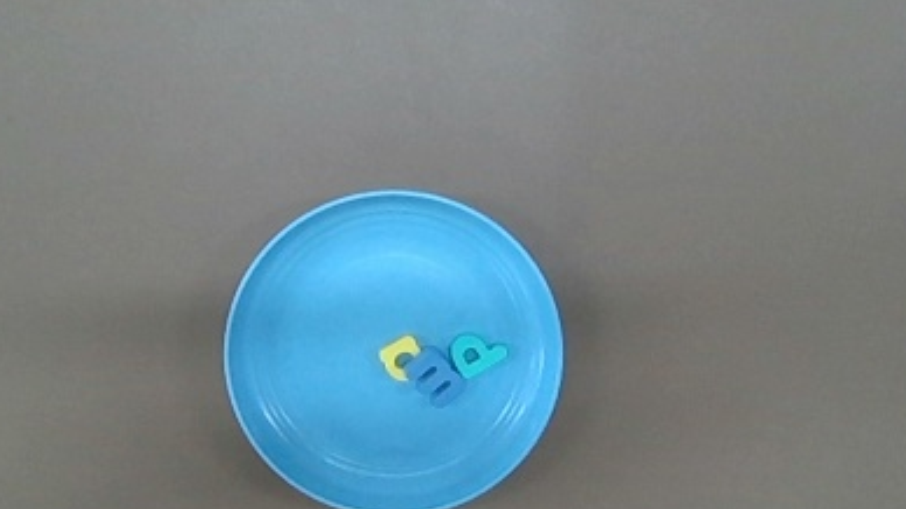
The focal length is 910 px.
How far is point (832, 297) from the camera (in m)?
0.547
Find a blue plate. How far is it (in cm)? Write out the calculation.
Location: (377, 267)
Opposite edges: (225, 354), (561, 354)
Size in the image = 561 - 225 = 336 px
Physical size ≈ 19.7 cm
Depth = focal length * physical size / size in the image = 910 * 19.7 / 336 = 53.4 cm
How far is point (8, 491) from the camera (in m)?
0.568
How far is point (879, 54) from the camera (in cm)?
52.1
